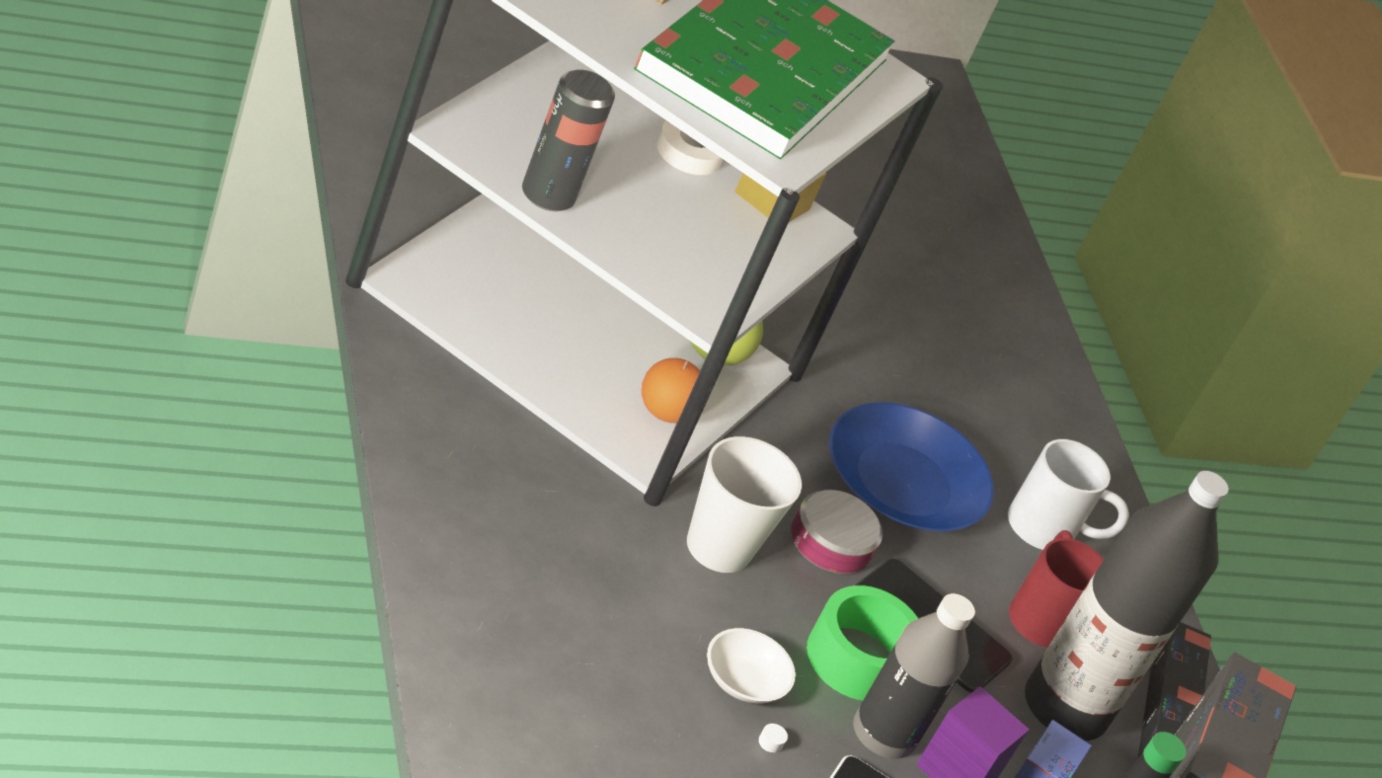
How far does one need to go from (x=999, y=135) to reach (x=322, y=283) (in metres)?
1.407

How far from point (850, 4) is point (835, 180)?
29.0 cm

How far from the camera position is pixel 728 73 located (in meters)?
2.256

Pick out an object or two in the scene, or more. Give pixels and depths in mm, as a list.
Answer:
- bottle [1128, 610]: 2284 mm
- cap [773, 738]: 2259 mm

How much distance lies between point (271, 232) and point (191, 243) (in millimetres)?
265

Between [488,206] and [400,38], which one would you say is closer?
[488,206]

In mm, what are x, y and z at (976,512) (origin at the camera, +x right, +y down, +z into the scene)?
(286, 124, 2553)

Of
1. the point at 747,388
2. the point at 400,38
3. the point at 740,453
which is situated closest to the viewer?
the point at 740,453

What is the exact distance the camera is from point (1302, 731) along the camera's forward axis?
3417mm

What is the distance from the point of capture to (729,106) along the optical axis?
2.229m

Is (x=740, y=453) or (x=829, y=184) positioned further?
(x=829, y=184)

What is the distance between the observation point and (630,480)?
2.452m

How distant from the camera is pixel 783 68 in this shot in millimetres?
2290

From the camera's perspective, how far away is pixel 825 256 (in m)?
2.474

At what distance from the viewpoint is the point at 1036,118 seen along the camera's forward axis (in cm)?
429.9

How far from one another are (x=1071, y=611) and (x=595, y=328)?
0.570 m

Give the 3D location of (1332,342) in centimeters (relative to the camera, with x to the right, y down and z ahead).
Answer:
(91.4, -6.7, 363.2)

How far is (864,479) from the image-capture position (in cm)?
256.1
